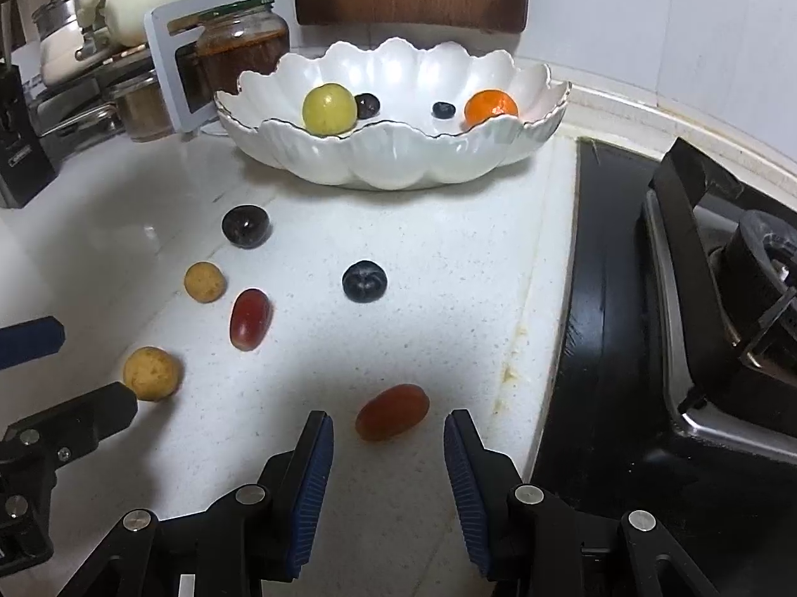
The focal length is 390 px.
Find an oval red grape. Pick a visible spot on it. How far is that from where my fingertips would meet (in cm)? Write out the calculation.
Where the fingertips would meet: pixel (390, 422), depth ≈ 12.9 cm
Oval red grape: pixel (391, 411), depth ≈ 14.1 cm
Ahead = object depth − fingertip depth = 14.1 − 12.9 = 1.2 cm
Right of the fingertips ≈ 0.0 cm
Down from the fingertips ≈ -0.1 cm
Straight-line distance = √(ahead² + right² + down²) = √(1.2² + 0.0² + (-0.1)²) = 1.2 cm
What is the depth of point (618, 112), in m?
0.32
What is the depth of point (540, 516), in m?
0.07
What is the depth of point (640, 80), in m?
0.29
